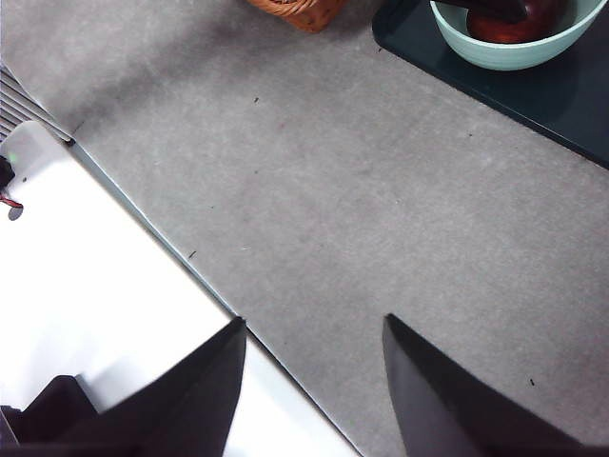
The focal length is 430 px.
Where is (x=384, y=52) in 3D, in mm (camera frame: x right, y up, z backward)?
(65, 156, -384)

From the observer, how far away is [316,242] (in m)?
0.343

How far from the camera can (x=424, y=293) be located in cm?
30.5

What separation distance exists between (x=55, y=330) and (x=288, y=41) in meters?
0.349

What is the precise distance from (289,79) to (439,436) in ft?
1.230

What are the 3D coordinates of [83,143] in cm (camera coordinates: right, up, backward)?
(-24.6, 9.1, -46.4)

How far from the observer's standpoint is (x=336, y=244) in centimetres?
33.8

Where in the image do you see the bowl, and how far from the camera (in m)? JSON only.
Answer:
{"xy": [504, 52], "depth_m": 0.289}

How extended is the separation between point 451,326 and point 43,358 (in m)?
0.351

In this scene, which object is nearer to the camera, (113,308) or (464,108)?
(464,108)

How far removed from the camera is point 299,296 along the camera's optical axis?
33.3cm

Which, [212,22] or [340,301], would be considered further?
[212,22]

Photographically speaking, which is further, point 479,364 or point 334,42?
point 334,42

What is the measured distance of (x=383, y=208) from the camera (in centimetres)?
33.5

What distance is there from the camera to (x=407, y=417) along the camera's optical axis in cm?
10.0

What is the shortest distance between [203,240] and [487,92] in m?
0.264

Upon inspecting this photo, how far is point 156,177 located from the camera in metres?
0.417

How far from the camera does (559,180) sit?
30.3 cm
